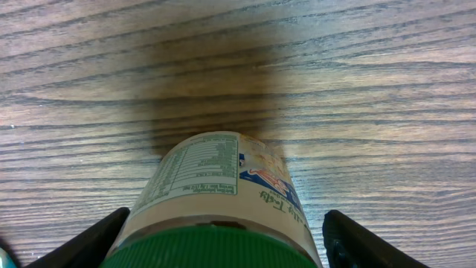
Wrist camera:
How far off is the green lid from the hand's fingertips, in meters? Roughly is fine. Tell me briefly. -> Approximately 0.04 meters.
